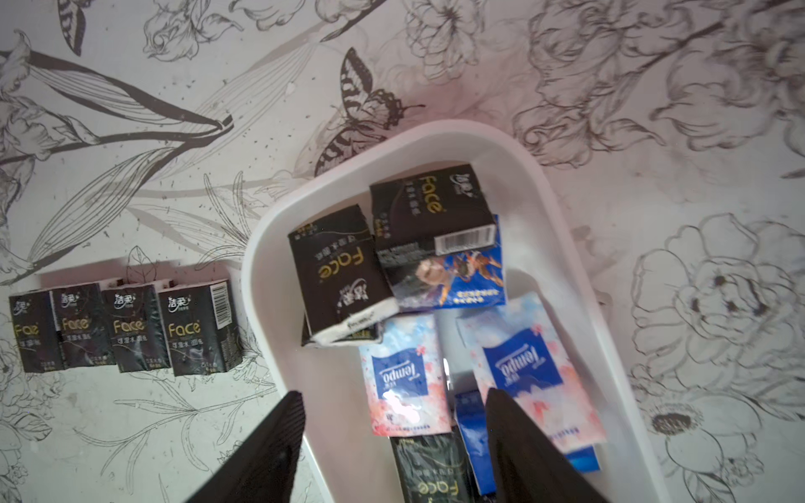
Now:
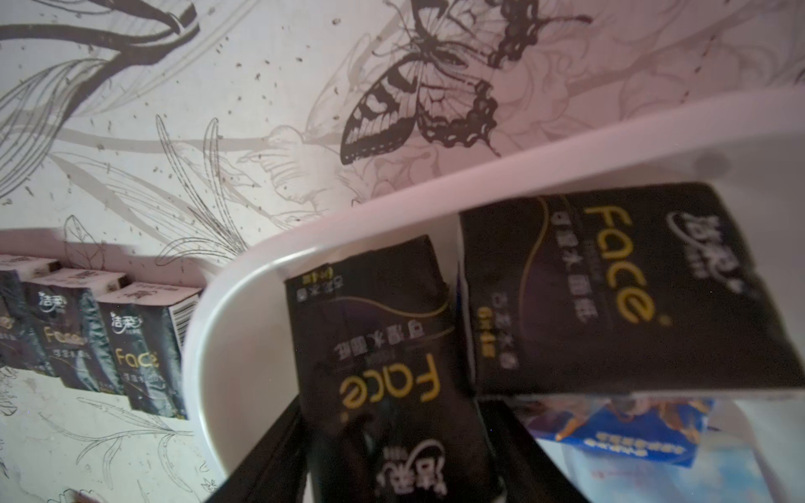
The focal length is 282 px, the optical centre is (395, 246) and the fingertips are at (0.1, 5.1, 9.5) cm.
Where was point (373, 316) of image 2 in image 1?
[332, 237]
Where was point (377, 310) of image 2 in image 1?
[333, 234]
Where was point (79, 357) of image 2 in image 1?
[137, 341]
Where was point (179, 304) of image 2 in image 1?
[216, 285]
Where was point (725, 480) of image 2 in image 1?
[524, 308]
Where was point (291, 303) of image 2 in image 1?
[292, 242]
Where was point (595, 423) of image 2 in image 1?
[455, 287]
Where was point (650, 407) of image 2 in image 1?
[475, 269]
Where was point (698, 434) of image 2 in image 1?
[501, 280]
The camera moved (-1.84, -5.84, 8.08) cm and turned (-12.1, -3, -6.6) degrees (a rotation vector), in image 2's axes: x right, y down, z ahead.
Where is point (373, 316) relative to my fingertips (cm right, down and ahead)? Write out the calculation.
Match in image 1: (332, 237)
Lens distortion: small
Without the rotation = (332, 237) rotated by (12.1, 3, 6.6) degrees = (351, 170)
Disparity in y = 170 - 316 = -146 px
Pixels from centre = 170 - 246 = -76 px
Depth = (focal length · move down - pixels from centre · move ahead) / disparity = (282 · (-5.84) - (-76) · 8.08) / (-146) = (-1646.88 - (-614.08)) / (-146) = -1032.8 / (-146) = 7.1 cm
Right of the camera = (x - centre x) · depth / focal length = (373 - 395) · 7.1 / 282 = -0.6 cm
Down from the camera = (y - centre y) · depth / focal length = (316 - 246) · 7.1 / 282 = 1.8 cm
Offset = (right, down, depth) - fingertips = (-0.6, 1.8, 7.1) - (0.1, 5.1, 9.5) = (-0.7, -3.3, -2.4) cm
Would closing now pinch that exact spot? no
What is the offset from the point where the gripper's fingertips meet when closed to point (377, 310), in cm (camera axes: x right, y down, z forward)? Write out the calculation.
Match in image 1: (333, 234)
Lens distortion: small
Without the rotation = (333, 234) rotated by (12.1, 3, 6.6) degrees = (352, 167)
Disparity in y = 167 - 310 = -143 px
Pixels from centre = 167 - 246 = -79 px
Depth = (focal length · move down - pixels from centre · move ahead) / disparity = (282 · (-5.84) - (-79) · 8.08) / (-143) = (-1646.88 - (-638.32)) / (-143) = -1008.56 / (-143) = 7.1 cm
Right of the camera = (x - centre x) · depth / focal length = (377 - 395) · 7.1 / 282 = -0.5 cm
Down from the camera = (y - centre y) · depth / focal length = (310 - 246) · 7.1 / 282 = 1.6 cm
Offset = (right, down, depth) - fingertips = (-0.5, 1.6, 7.1) - (0.1, 5.1, 9.5) = (-0.6, -3.5, -2.4) cm
Would closing now pinch that exact spot? no
